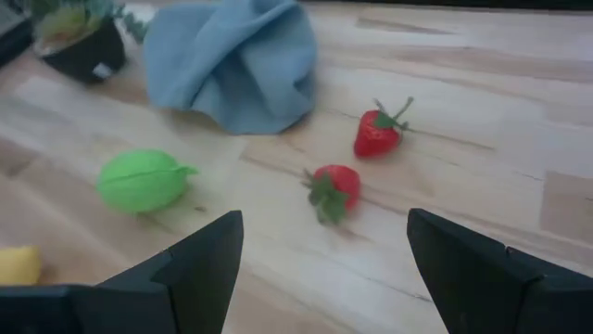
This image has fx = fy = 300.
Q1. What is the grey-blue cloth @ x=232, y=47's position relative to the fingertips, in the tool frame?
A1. To get to the grey-blue cloth: 2.7in left, 2.5in up and 7.4in forward.

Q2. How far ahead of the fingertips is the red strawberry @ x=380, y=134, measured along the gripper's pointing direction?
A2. About 4.2in.

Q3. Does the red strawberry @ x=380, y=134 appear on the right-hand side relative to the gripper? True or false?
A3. true

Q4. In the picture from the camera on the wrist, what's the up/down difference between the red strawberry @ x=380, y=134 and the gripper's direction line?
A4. Just 0.2in up.

